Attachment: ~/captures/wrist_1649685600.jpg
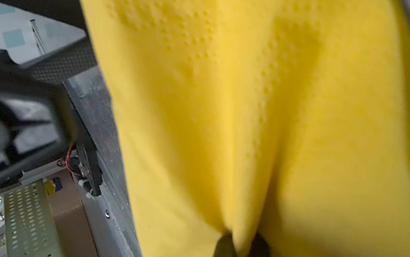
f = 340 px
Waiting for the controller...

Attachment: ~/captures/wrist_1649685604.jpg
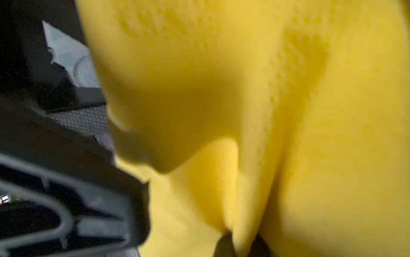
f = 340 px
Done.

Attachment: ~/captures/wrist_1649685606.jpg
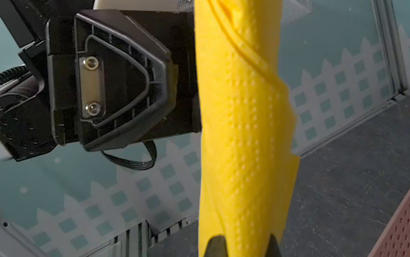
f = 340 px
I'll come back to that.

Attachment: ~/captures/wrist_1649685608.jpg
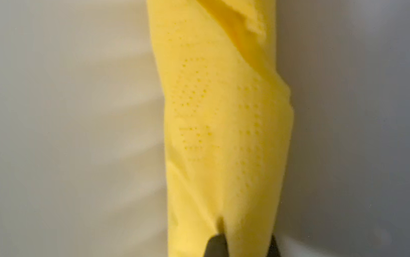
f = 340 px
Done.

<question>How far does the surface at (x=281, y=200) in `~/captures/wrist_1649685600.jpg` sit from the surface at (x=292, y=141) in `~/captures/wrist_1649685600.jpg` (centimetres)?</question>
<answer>1.5</answer>
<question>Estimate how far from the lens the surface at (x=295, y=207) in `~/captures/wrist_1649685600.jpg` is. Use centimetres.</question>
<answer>7.0</answer>
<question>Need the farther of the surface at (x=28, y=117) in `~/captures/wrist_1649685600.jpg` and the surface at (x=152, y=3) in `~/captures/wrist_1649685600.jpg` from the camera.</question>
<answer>surface at (x=28, y=117) in `~/captures/wrist_1649685600.jpg`</answer>
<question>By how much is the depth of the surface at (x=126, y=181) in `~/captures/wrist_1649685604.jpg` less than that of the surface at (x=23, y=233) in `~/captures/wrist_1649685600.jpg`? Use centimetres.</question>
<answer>65.8</answer>
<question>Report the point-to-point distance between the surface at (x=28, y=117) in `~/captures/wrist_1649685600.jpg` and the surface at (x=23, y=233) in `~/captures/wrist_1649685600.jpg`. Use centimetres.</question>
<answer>72.9</answer>
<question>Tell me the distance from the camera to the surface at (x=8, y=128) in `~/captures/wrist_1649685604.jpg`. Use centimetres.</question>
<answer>6.6</answer>
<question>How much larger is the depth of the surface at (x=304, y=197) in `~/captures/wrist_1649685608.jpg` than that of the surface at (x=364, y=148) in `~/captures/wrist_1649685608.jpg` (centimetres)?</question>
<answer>2.0</answer>
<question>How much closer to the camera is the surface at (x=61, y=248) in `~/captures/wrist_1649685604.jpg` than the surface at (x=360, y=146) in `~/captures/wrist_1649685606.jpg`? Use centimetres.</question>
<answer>65.3</answer>
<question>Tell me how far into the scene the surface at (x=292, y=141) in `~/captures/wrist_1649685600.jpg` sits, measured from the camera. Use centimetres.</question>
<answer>6.3</answer>
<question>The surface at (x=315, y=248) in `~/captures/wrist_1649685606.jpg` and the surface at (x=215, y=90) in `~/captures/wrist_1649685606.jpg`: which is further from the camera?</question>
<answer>surface at (x=315, y=248) in `~/captures/wrist_1649685606.jpg`</answer>
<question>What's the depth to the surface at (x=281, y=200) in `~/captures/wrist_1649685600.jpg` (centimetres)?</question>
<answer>7.3</answer>
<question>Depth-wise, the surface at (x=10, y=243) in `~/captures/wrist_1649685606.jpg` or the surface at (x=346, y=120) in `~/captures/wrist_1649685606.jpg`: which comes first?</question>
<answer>surface at (x=10, y=243) in `~/captures/wrist_1649685606.jpg`</answer>
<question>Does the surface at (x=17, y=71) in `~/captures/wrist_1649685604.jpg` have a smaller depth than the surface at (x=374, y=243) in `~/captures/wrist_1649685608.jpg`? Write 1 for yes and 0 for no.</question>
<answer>0</answer>
